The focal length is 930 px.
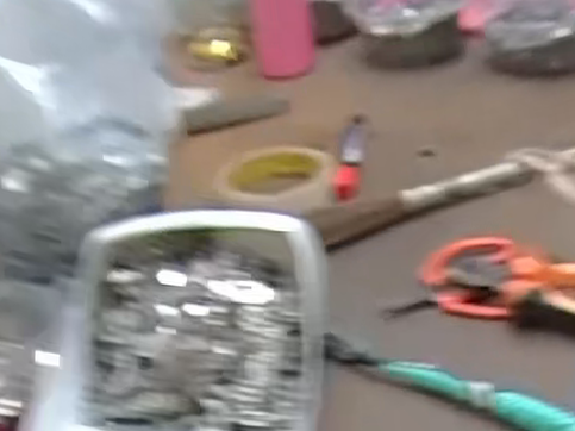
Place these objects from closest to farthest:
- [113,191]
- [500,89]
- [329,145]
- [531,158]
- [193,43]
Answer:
[113,191], [531,158], [329,145], [500,89], [193,43]

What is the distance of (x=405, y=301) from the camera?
1.977 feet

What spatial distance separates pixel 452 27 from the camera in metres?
1.029

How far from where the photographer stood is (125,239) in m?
0.575

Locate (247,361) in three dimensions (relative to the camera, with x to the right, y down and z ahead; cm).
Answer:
(-2.2, 8.1, 51.5)

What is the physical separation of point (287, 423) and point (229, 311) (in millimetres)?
75

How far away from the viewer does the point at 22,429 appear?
0.535 metres

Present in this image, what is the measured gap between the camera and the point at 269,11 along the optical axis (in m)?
1.229

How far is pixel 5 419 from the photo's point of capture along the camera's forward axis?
1.746 feet

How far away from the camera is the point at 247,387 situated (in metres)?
0.504

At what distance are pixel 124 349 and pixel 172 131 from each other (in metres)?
0.382

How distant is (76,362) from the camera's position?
55.1 centimetres

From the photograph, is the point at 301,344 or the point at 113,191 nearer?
the point at 301,344

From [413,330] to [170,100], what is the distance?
424 mm

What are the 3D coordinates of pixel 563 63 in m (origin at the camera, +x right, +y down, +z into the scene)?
(0.272, -0.150, 0.911)

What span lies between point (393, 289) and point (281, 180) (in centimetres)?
21.6

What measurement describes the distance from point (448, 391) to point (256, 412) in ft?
0.353

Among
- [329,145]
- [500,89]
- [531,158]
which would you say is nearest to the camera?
[531,158]

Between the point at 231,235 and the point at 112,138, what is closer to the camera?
the point at 231,235

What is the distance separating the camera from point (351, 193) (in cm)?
73.5

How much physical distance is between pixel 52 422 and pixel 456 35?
68.1 cm

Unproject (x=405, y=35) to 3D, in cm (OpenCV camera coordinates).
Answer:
(12.8, -19.6, 101.0)

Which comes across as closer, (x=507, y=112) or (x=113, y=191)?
(x=113, y=191)
